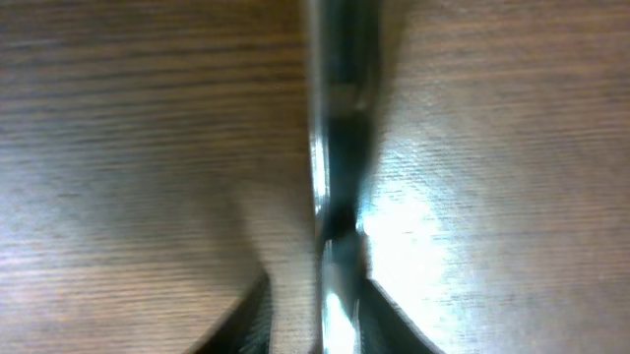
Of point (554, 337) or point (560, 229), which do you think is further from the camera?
point (554, 337)

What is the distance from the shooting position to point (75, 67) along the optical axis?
2.51 inches

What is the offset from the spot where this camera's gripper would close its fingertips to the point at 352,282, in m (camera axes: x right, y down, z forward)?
(0.012, -0.003, -0.001)

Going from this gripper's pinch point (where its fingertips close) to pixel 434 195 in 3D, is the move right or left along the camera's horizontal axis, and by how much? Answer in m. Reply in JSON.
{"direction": "right", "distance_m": 0.032}

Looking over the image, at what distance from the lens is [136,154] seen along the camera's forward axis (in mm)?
74

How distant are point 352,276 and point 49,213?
0.269 ft

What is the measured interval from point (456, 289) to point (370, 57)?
0.252 ft

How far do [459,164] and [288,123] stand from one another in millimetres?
43

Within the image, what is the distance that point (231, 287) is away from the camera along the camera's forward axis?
0.096 meters

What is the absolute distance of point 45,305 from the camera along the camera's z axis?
0.097 meters

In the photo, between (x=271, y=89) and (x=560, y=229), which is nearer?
(x=271, y=89)

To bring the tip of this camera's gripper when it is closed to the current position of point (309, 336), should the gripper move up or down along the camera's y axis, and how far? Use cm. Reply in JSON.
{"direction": "down", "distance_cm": 2.0}

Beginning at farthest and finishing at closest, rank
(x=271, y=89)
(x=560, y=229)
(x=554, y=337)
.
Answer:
(x=554, y=337) → (x=560, y=229) → (x=271, y=89)

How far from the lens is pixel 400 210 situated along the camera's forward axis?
0.274ft

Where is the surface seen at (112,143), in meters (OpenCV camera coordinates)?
(-0.045, -0.007, 0.072)

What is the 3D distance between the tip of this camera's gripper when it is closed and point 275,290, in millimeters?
11

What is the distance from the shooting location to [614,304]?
10.6cm

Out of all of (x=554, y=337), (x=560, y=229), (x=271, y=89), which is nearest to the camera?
(x=271, y=89)

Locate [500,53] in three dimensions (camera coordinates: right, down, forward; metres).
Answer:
(0.039, -0.025, 0.065)

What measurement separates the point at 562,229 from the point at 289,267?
0.255ft

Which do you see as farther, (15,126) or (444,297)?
(444,297)

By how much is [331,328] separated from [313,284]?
20 millimetres

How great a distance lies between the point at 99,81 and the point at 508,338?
0.480ft

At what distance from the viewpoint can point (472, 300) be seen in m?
0.102

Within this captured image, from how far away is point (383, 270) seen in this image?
94 millimetres

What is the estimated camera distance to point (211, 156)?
0.075 meters

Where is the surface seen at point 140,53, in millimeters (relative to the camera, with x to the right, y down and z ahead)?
(-34, -24, 63)
